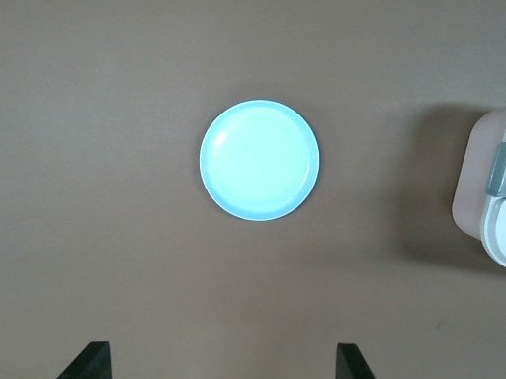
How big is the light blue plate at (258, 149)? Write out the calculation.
Physical span ~ 18.6 cm
Edges: (259, 100), (259, 220)
Span in the image = 220 - 100 = 120 px
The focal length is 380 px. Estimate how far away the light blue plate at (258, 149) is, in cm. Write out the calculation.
Depth = focal length * physical span / span in the image = 380 * 18.6 / 120 = 58.9 cm
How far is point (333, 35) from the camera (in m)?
0.577
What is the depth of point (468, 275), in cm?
63.5
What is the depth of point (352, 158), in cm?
60.8
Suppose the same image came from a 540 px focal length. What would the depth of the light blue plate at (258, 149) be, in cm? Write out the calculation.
Depth = focal length * physical span / span in the image = 540 * 18.6 / 120 = 83.7 cm
